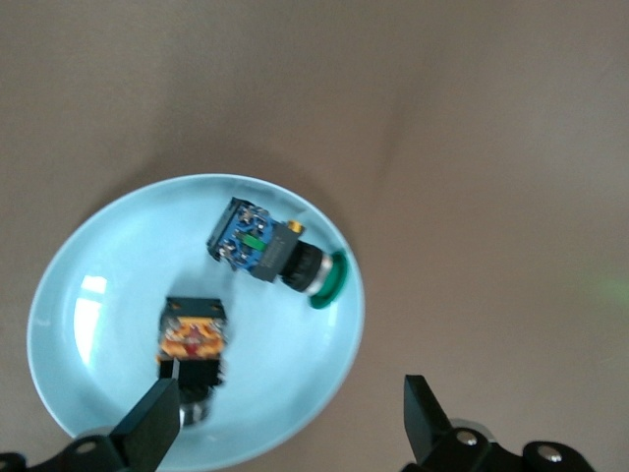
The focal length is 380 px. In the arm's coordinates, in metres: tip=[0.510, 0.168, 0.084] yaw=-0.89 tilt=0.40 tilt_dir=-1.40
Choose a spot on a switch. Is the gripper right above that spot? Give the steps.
Switch: pixel (194, 342)
Where the gripper would land: (254, 304)
Gap right in the image ≈ -0.039 m
Gap up in the image ≈ -0.003 m
Image right, in the arm's axes = (cos(yaw), sin(yaw)) = (cos(-0.89), sin(-0.89)) = (0.629, -0.777)
Image up, in the arm's axes = (-sin(yaw), cos(yaw)) = (0.777, 0.629)
Move = gap right × image right + gap up × image up = -0.039 × (0.629, -0.777) + (-0.003) × (0.777, 0.629) = (-0.027, 0.028) m
Target = tip + move = (0.510, 0.168) + (-0.027, 0.028) = (0.483, 0.196) m
Length of the move = √((-0.027)² + 0.028²) = 0.039 m
Lined up (within 0.02 m)? 0.039 ≥ 0.02, so no
